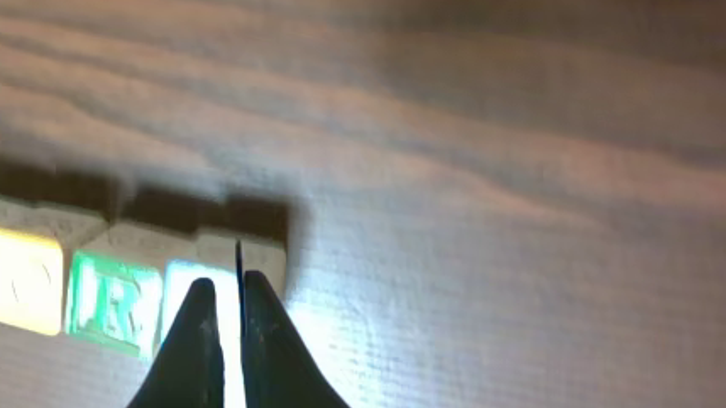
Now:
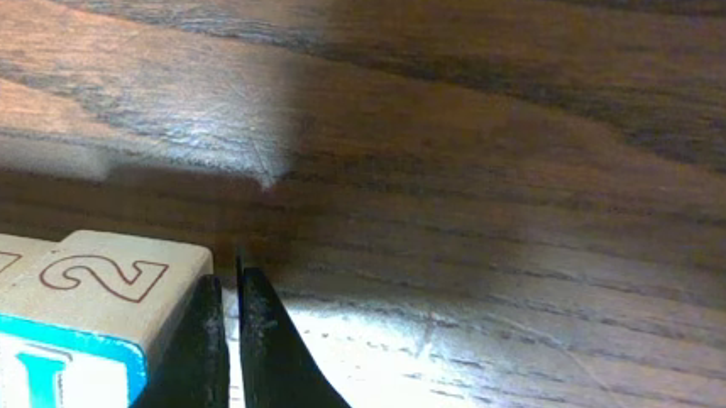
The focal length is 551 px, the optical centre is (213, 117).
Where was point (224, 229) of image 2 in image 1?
[281, 228]
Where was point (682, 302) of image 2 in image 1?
[521, 269]
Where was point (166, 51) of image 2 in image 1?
[255, 128]
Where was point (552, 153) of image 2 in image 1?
[457, 191]
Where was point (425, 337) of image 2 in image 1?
[393, 292]
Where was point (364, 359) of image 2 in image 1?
[359, 306]
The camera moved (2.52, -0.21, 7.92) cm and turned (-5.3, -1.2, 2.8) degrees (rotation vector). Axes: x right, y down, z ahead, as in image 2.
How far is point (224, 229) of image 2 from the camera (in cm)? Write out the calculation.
Match in image 1: (281, 228)
Lens distortion: small
Without the rotation = (281, 228) rotated by (5.3, 1.2, -2.8) degrees = (296, 172)
Shift in x = 296 - 224 = 72 px
Pixels from centre = 296 - 213 = 83 px
Depth = (focal length × move right - pixels from centre × move ahead) / shift = (551 × 2.52 - 83 × 7.92) / 72 = (1388.52 - 657.36) / 72 = 731.16 / 72 = 10.2 cm
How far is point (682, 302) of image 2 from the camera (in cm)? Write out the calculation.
Match in image 1: (521, 269)
Lens distortion: small
Without the rotation = (521, 269) rotated by (5.3, 1.2, -2.8) degrees = (536, 202)
Shift in x = 536 - 682 = -146 px
Pixels from centre = 536 - 213 = 323 px
Depth = (focal length × move right - pixels from centre × move ahead) / shift = (551 × 2.52 - 323 × 7.92) / (-146) = (1388.52 - 2558.16) / (-146) = -1169.64 / (-146) = 8.0 cm
